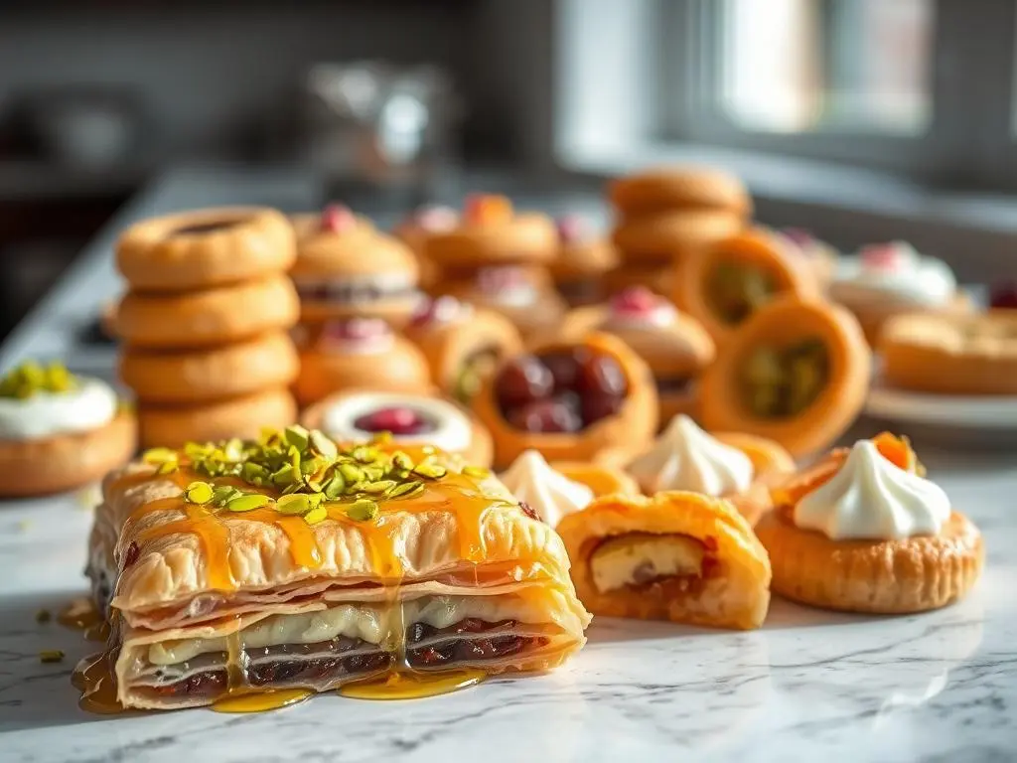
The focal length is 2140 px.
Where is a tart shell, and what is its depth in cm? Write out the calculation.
Pixel: (874, 566)
Endpoints: (772, 564), (979, 570)
Size in the image = √((979 - 772)² + (570 - 564)²) = 207 px
Actual size ≈ 5.3 cm
Distance = focal length × actual size / size in the image = 2140 × 5.3 / 207 = 54.8 cm
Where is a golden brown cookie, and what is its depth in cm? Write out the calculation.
Pixel: (208, 314)
Endpoints: (116, 327), (299, 304)
Size in the image = √((299 - 116)² + (327 - 304)²) = 184 px
Actual size ≈ 5.9 cm
Distance = focal length × actual size / size in the image = 2140 × 5.9 / 184 = 68.6 cm
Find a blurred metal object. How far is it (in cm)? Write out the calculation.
Pixel: (378, 124)
Endpoints: (301, 112), (456, 134)
Size in the image = √((456 - 301)² + (134 - 112)²) = 157 px
Actual size ≈ 9.4 cm
Distance = focal length × actual size / size in the image = 2140 × 9.4 / 157 = 128.1 cm
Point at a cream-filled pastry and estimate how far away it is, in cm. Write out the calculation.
Pixel: (870, 534)
Endpoints: (762, 519), (983, 551)
Size in the image = √((983 - 762)² + (551 - 519)²) = 223 px
Actual size ≈ 5.8 cm
Distance = focal length × actual size / size in the image = 2140 × 5.8 / 223 = 55.7 cm
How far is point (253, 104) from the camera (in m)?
1.655
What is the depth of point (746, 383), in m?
0.707
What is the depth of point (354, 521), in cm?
51.0
